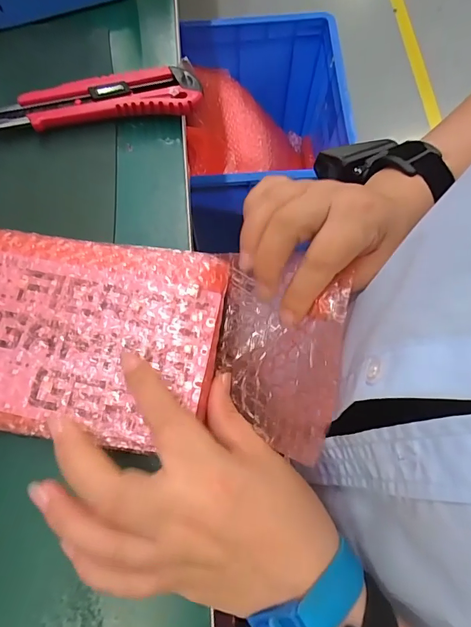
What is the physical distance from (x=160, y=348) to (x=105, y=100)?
0.19 m

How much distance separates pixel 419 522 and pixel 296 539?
5.5 cm

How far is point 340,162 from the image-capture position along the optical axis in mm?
308

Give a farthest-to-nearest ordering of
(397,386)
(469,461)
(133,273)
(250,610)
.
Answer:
1. (133,273)
2. (250,610)
3. (397,386)
4. (469,461)

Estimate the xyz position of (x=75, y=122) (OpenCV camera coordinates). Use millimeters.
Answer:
(-120, -143, 291)

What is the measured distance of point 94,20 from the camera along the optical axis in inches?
12.93

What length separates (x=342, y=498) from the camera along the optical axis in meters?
0.25

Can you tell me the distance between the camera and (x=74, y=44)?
330mm

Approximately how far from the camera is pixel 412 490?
6.75 inches

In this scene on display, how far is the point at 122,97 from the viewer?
286mm

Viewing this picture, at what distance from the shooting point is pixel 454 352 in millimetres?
158

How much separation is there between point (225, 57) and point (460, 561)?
1.01 metres

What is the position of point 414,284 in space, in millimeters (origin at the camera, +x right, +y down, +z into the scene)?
(81, -14, 184)

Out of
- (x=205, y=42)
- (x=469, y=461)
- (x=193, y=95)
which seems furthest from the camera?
(x=205, y=42)

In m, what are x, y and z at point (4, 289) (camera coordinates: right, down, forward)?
(-0.143, -0.015, 0.242)

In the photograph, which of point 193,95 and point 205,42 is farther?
point 205,42

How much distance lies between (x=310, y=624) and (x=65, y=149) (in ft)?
1.06

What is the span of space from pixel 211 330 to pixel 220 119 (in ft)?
2.74

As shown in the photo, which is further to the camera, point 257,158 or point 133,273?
point 257,158

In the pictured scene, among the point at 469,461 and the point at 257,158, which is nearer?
the point at 469,461

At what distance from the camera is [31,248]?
0.816ft

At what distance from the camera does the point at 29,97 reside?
28.6 centimetres
